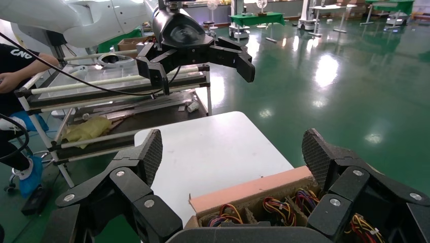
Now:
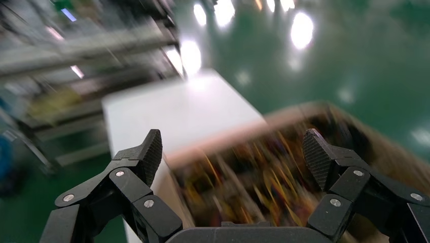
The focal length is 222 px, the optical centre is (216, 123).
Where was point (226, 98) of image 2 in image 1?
[252, 139]
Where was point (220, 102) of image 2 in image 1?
[245, 142]
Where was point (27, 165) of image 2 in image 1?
[54, 186]
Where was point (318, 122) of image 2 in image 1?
hidden
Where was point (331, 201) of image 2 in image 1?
on the gripper
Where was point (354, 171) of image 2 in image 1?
on the gripper
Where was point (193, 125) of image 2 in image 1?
[218, 164]
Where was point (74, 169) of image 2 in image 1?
hidden
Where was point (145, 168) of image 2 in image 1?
on the gripper
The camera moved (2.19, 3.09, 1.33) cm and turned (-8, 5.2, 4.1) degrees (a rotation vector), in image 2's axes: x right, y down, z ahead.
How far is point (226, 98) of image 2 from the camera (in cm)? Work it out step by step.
Same point in image 1: (252, 139)
Lens distortion: small
With the camera's turn undone = (252, 139) rotated by (8, -5.2, -4.1) degrees = (231, 106)
Shift in y = 106 - 98 = 8 px, too small to triangulate
Depth by eye ≈ 97.1 cm
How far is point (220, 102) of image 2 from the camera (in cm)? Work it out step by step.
Same point in image 1: (245, 142)
Lens distortion: small
With the camera's turn undone = (245, 142) rotated by (8, -5.2, -4.1) degrees = (225, 110)
Shift in y = 110 - 102 = 8 px, too small to triangulate
Depth by eye ≈ 95.1 cm
